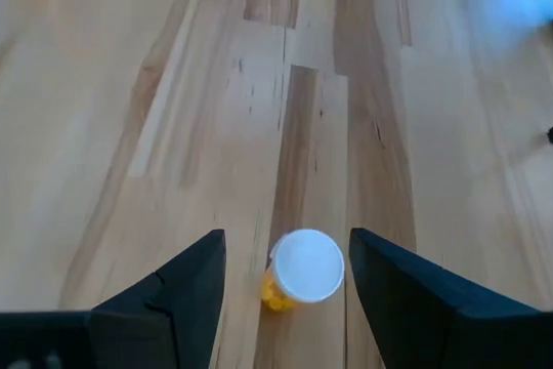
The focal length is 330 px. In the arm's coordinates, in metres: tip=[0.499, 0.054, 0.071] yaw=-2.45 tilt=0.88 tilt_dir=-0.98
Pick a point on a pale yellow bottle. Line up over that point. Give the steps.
Pale yellow bottle: at (303, 276)
Where the gripper would land: (286, 253)
Gap right in the image ≈ 0.006 m
Gap up in the image ≈ -0.008 m
Image right, in the arm's axes = (cos(yaw), sin(yaw)) = (cos(-2.45), sin(-2.45)) = (-0.770, -0.638)
Image up, in the arm's axes = (-sin(yaw), cos(yaw)) = (0.638, -0.770)
Move = gap right × image right + gap up × image up = 0.006 × (-0.770, -0.638) + (-0.008) × (0.638, -0.770) = (-0.010, 0.002) m
Goal = tip + move = (0.499, 0.054) + (-0.010, 0.002) = (0.489, 0.056) m
Length of the move = √((-0.010)² + 0.002²) = 0.010 m
Lined up before moving (within 0.02 m)? 0.010 < 0.02, so yes
